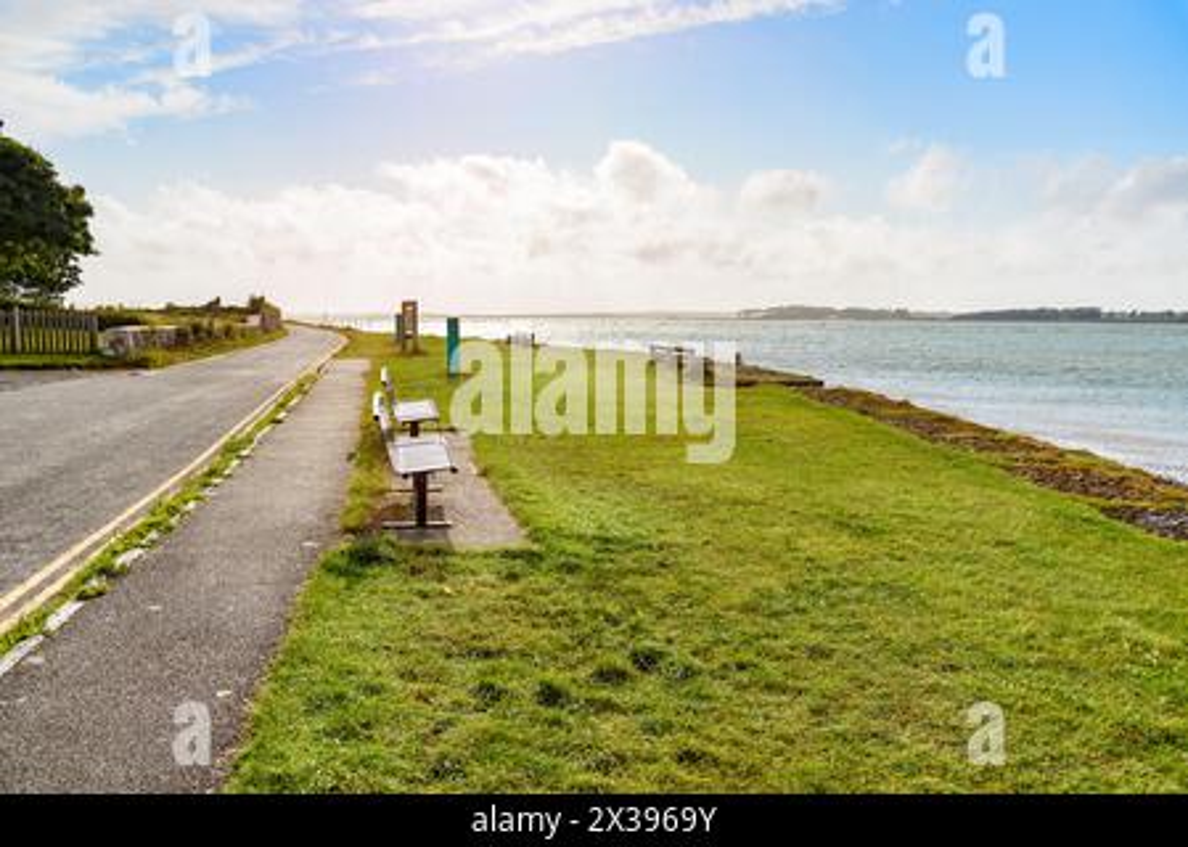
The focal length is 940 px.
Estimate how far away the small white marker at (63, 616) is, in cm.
658.6
